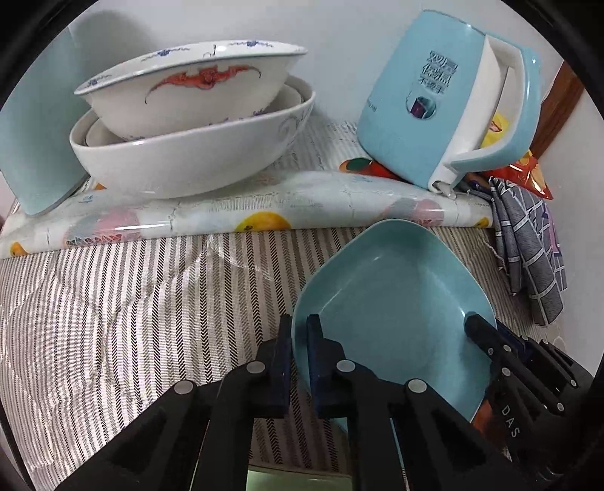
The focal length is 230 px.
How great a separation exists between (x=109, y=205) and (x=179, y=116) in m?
0.095

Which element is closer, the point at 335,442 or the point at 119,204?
the point at 335,442

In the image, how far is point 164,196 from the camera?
124 mm

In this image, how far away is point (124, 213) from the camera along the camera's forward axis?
0.125 m

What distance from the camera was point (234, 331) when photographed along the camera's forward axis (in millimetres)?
127

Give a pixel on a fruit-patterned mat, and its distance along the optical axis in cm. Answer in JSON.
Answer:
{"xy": [264, 211], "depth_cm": 14.5}

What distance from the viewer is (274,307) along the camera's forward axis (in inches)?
5.43

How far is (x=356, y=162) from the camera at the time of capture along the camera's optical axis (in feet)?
0.733

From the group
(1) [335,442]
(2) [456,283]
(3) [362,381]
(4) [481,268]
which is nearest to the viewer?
(3) [362,381]

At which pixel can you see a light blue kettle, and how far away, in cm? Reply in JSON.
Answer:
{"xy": [446, 101], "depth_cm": 13.5}

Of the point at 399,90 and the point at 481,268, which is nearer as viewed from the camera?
the point at 399,90

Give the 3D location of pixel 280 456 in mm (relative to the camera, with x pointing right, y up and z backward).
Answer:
(-10, -108, -96)

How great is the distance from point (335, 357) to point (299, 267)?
7.6 centimetres

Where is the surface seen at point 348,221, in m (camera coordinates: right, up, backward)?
(0.037, 0.030, -0.164)

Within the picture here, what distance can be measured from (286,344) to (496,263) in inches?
10.92

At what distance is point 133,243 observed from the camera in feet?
0.446

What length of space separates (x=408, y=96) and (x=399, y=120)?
0.089 ft

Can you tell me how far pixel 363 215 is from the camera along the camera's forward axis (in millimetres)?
162

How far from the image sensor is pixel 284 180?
0.553 ft
